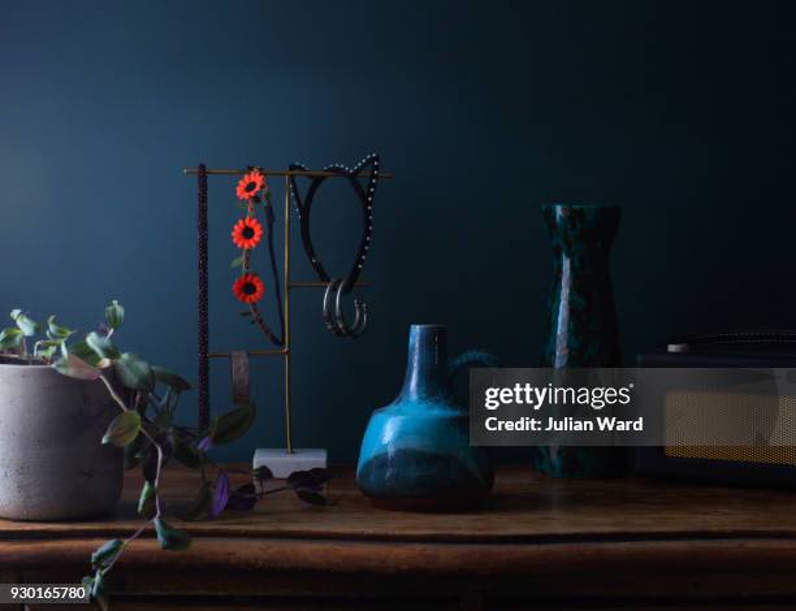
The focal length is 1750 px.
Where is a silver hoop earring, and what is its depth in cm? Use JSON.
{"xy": [357, 316], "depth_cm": 205.5}
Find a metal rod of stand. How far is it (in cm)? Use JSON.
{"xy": [288, 323], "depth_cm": 201.2}
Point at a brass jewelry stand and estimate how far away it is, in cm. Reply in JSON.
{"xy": [286, 295], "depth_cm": 201.6}
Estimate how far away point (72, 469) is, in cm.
172.1
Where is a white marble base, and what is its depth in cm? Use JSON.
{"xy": [289, 460], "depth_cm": 195.8}
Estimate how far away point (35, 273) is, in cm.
212.9
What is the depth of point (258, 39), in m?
2.129
